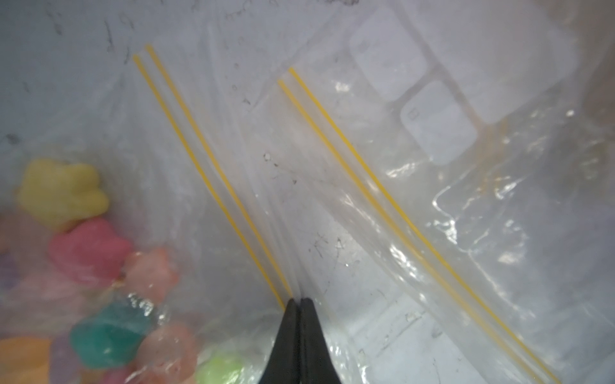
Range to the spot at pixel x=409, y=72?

Close to 3.2 in.

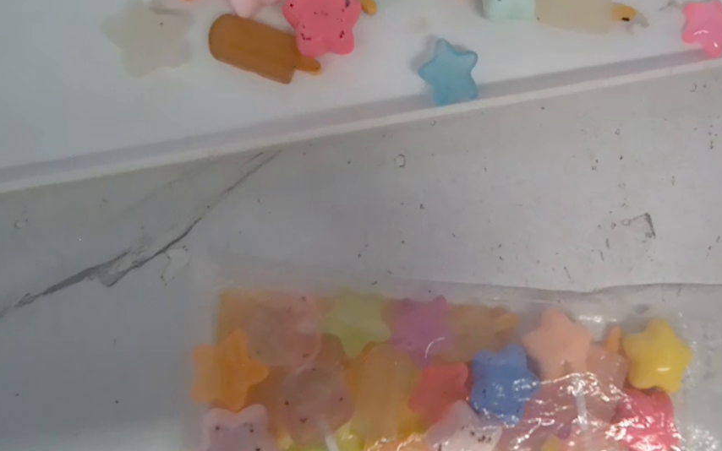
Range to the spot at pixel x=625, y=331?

Close to 7.2 in.

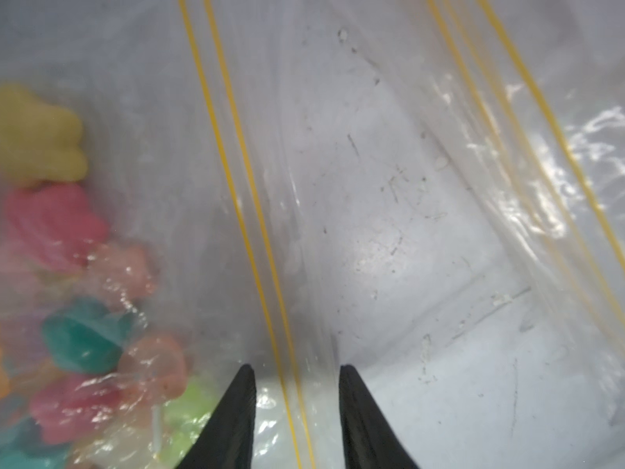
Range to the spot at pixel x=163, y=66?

Close to 2.7 in.

